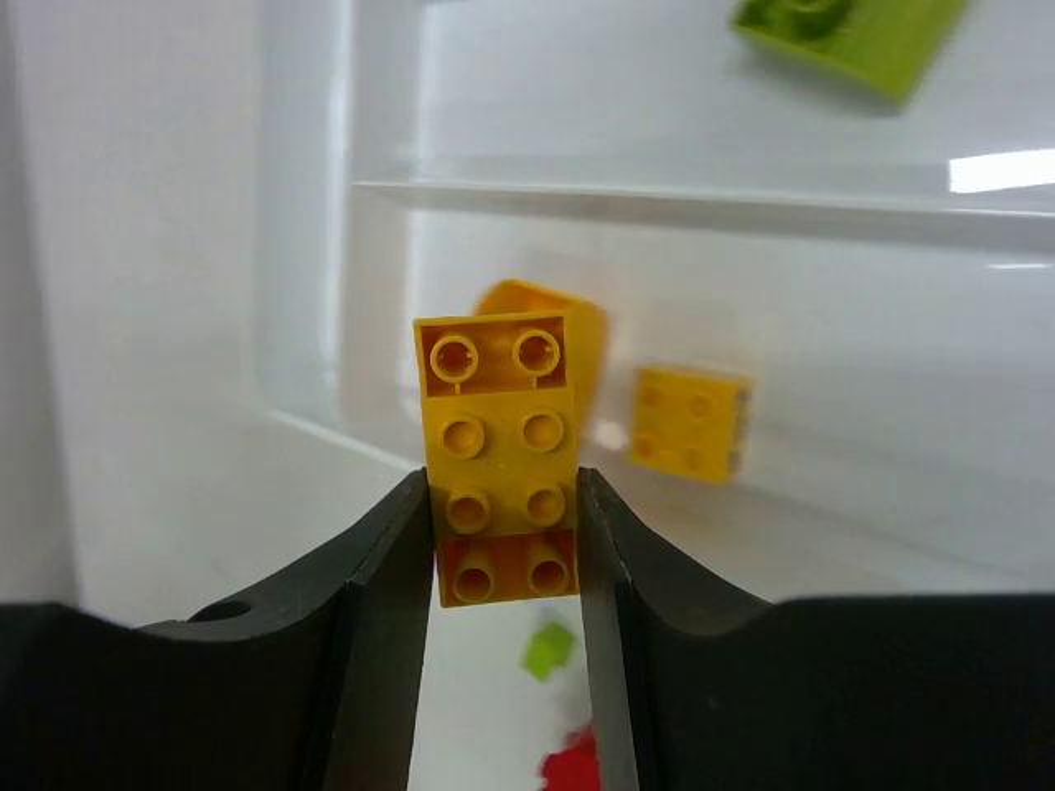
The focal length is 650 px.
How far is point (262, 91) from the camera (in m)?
0.342
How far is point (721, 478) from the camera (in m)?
0.193
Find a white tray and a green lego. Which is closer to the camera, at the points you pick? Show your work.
White tray: pixel (788, 231), depth ≈ 19.2 cm
Green lego: pixel (548, 651), depth ≈ 25.3 cm
Depths: 19.2 < 25.3
Closer: white tray
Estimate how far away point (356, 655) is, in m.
0.077
